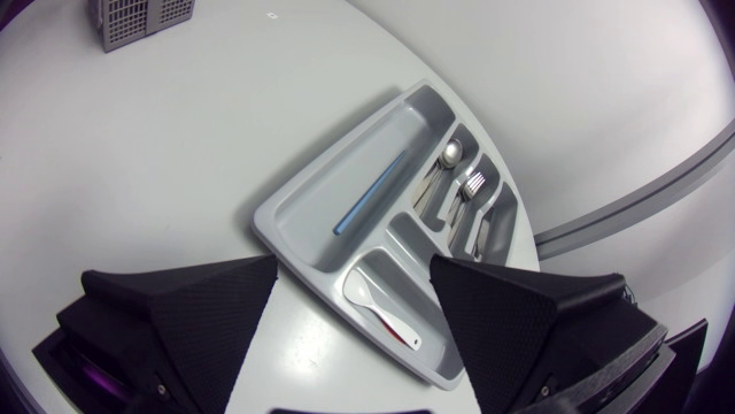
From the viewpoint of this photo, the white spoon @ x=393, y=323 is 24.8 centimeters away.
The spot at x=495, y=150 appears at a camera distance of 58.7 centimeters.
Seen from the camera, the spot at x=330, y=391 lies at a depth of 19.0 centimeters.
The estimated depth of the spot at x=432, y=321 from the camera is 26.3 centimeters.
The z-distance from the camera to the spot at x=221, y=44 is 27.5 centimeters.
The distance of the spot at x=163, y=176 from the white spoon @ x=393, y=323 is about 26.7 centimeters.
